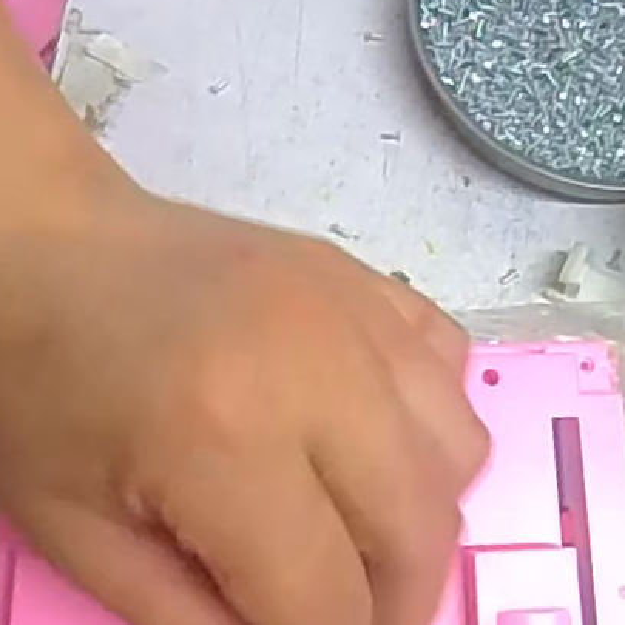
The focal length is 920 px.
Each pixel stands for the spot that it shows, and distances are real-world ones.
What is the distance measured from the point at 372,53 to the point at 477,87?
45 millimetres

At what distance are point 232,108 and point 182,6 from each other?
4.5 cm

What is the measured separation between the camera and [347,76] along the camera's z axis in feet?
1.066

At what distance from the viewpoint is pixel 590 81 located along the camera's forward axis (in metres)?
0.299

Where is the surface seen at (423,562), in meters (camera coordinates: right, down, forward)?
(0.021, 0.046, 0.178)

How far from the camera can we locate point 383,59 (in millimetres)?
325

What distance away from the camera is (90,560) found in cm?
18.3

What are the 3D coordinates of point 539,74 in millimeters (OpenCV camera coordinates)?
(77, -81, 301)

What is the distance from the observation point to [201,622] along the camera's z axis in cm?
18.6

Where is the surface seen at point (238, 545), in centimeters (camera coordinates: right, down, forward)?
(-1.2, 3.8, 16.1)

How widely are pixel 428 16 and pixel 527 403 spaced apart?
0.145m

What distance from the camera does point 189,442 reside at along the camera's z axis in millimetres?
155

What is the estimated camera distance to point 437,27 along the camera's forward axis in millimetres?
304

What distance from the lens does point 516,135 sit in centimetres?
29.9

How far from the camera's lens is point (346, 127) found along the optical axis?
0.322m
